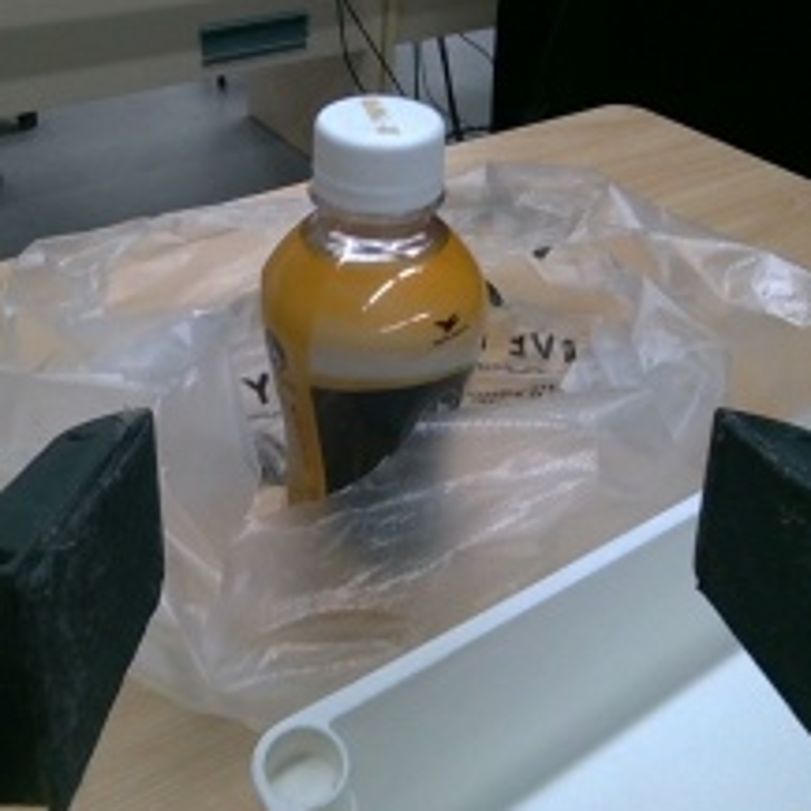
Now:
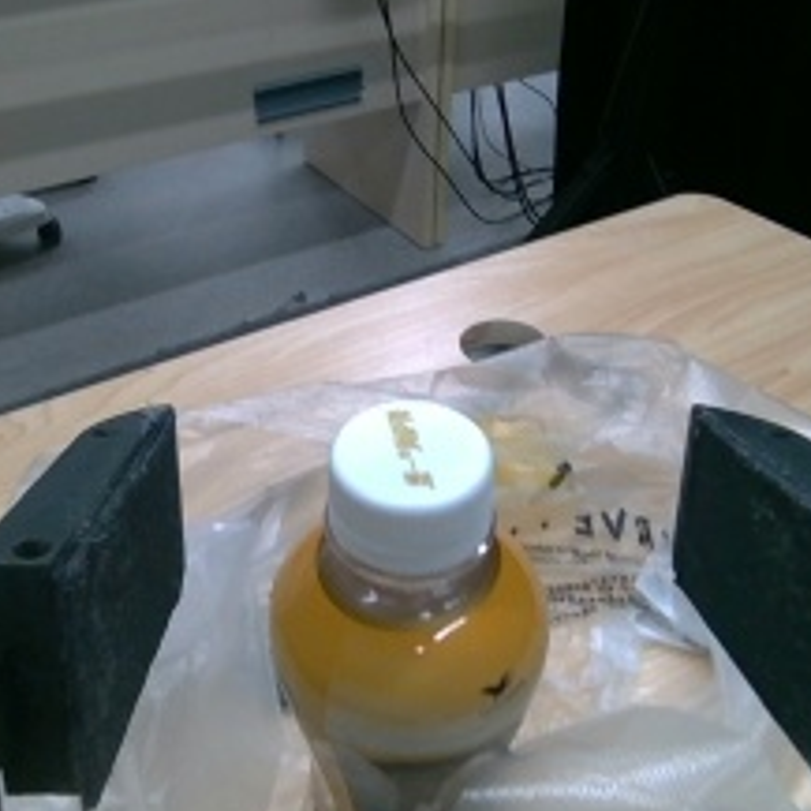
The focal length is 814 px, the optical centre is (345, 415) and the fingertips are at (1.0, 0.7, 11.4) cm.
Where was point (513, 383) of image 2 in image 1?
[458, 207]
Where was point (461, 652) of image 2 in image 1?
[420, 288]
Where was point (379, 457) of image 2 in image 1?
[356, 122]
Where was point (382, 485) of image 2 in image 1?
[360, 133]
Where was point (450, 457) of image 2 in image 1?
[411, 119]
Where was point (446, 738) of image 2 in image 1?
[408, 365]
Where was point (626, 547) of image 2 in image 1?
[553, 365]
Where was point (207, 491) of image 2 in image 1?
[187, 293]
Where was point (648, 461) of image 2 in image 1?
[574, 291]
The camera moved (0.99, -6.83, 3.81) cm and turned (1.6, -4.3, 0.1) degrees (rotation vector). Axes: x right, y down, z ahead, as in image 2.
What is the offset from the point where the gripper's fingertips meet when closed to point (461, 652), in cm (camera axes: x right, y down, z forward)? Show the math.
In image 1: (420, 288)
Lens distortion: small
With the camera's turn undone = (420, 288) rotated by (-1.6, 4.3, -0.1) degrees = (482, 310)
Parallax in y = 310 - 652 = -342 px
Pixels from centre = 310 - 415 = -105 px
Depth = (focal length * move down - pixels from centre * move ahead) / parallax = (814 * (-6.83) - (-105) * 3.81) / (-342) = (-5559.62 - (-400.05)) / (-342) = -5159.57 / (-342) = 15.1 cm
Right of the camera = (x - centre x) * depth / focal length = (461 - 345) * 15.1 / 814 = 2.2 cm
Down from the camera = (y - centre y) * depth / focal length = (652 - 415) * 15.1 / 814 = 4.4 cm
From the fingertips = (right, down, depth) - fingertips = (2.2, 4.4, 15.1) - (1.0, 0.7, 11.4) = (1.2, 3.7, 3.7) cm
Between the fingers? no
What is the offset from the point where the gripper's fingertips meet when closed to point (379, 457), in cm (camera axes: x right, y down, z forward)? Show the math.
In image 1: (356, 122)
Lens distortion: small
With the camera's turn undone = (356, 122) rotated by (-1.6, 4.3, -0.1) degrees = (416, 146)
Parallax in y = 146 - 457 = -311 px
Pixels from centre = 146 - 415 = -269 px
Depth = (focal length * move down - pixels from centre * move ahead) / parallax = (814 * (-6.83) - (-269) * 3.81) / (-311) = (-5559.62 - (-1024.89)) / (-311) = -4534.73 / (-311) = 14.6 cm
Right of the camera = (x - centre x) * depth / focal length = (379 - 345) * 14.6 / 814 = 0.6 cm
Down from the camera = (y - centre y) * depth / focal length = (457 - 415) * 14.6 / 814 = 0.8 cm
From the fingertips = (right, down, depth) - fingertips = (0.6, 0.8, 14.6) - (1.0, 0.7, 11.4) = (-0.4, 0.1, 3.2) cm
Between the fingers? no
